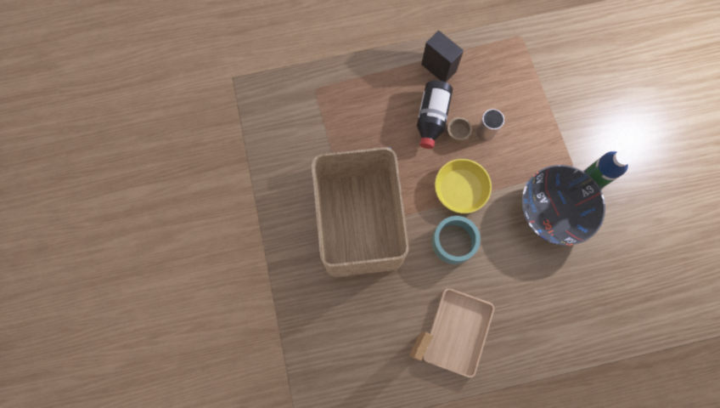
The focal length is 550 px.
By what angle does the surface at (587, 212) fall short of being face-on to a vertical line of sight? About 56°
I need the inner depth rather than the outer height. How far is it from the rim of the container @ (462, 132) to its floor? About 0.023 metres
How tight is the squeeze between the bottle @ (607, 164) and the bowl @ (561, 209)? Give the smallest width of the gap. About 0.014 metres
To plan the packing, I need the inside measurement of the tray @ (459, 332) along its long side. About 0.147 metres
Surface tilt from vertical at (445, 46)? About 90°
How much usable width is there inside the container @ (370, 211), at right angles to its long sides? About 0.155 metres
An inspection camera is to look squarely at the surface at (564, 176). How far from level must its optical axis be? About 29°
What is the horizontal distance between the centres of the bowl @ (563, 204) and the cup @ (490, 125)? About 0.227 metres
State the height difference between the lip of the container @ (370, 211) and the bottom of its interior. About 0.155 metres
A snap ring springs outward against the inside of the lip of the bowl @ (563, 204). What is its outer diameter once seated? About 0.163 metres
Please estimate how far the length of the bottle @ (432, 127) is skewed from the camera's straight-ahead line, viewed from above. About 14°
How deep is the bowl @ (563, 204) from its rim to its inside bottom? About 0.060 metres
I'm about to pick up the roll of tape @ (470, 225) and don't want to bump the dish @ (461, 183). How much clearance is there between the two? About 0.012 metres
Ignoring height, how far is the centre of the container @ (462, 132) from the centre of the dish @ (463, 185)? About 0.129 metres
